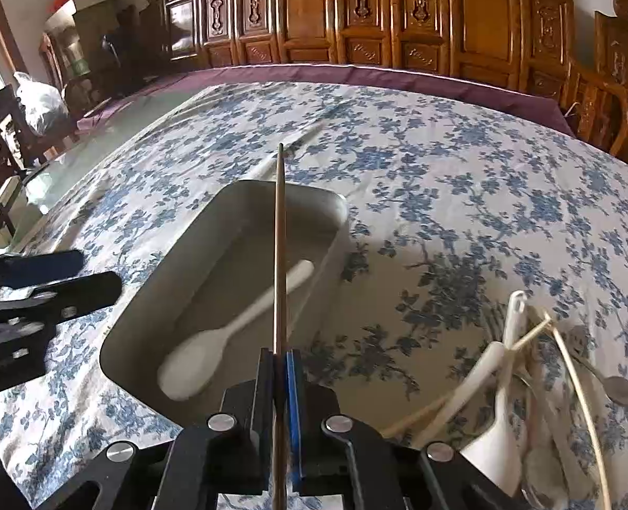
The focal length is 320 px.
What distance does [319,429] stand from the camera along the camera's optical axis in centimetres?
7.7

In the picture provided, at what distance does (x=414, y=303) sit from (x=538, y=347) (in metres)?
0.116

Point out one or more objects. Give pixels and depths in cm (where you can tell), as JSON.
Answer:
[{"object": "brown chopstick", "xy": [280, 262], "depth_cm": 14.8}, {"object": "grey tray", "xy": [334, 220]}]

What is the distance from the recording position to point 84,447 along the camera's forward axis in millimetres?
174

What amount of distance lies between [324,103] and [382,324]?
0.446 m

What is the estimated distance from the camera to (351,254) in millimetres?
290

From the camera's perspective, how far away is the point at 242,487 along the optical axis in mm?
60

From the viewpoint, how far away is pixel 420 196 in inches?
13.33

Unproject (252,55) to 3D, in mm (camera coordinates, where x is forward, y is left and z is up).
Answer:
(1258, 252, 916)

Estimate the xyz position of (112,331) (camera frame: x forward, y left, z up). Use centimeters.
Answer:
(18.9, 14.0, -5.2)

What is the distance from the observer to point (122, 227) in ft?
1.171

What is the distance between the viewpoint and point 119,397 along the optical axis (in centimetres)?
20.8

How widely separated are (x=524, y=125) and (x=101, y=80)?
183.3 centimetres

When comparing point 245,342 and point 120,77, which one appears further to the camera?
point 120,77

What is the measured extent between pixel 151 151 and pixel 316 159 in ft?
1.007

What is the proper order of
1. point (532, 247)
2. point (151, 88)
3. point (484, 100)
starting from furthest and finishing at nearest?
point (151, 88) > point (484, 100) > point (532, 247)

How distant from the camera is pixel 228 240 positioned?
11.97 inches

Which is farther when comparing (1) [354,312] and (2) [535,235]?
(2) [535,235]
